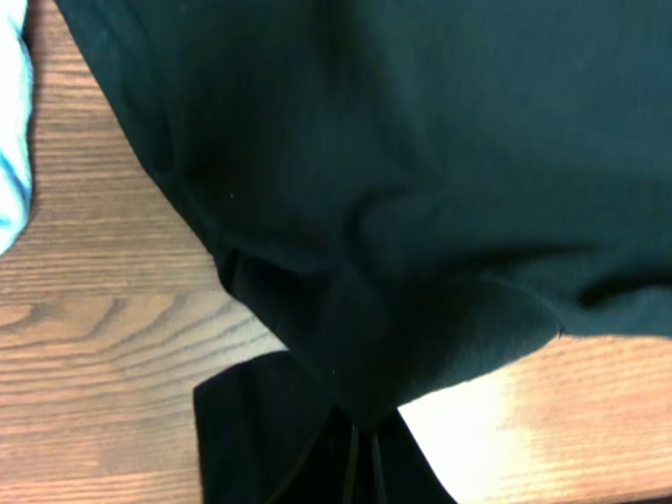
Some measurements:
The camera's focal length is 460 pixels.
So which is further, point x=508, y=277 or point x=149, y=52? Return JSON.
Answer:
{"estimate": "point x=508, y=277"}
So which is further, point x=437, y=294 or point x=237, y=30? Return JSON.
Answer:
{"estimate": "point x=437, y=294"}
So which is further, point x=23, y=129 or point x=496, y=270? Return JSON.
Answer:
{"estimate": "point x=496, y=270"}
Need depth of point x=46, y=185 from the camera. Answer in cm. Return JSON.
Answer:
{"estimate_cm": 21.3}
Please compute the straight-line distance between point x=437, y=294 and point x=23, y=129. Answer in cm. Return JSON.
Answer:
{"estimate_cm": 20.1}
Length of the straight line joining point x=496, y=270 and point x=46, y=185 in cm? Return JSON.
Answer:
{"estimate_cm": 22.0}
